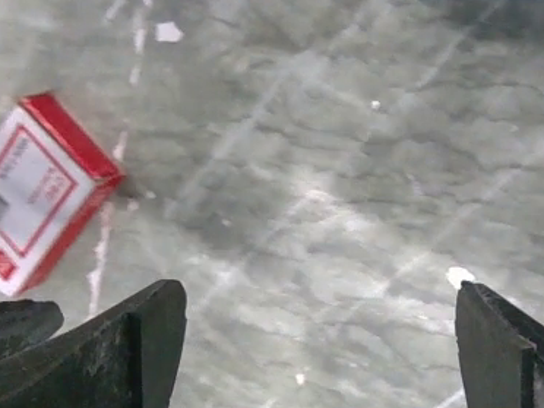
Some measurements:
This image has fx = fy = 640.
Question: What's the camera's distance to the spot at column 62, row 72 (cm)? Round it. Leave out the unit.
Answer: 22

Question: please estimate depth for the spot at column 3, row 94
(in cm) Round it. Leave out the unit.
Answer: 23

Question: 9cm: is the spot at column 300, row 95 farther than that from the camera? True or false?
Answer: True

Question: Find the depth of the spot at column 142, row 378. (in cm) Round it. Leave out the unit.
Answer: 12

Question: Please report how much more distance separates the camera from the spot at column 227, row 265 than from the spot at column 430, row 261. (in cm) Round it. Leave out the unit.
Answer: 3

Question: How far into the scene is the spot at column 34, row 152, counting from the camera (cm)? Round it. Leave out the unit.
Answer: 22

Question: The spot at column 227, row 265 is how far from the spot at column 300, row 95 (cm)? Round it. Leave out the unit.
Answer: 6

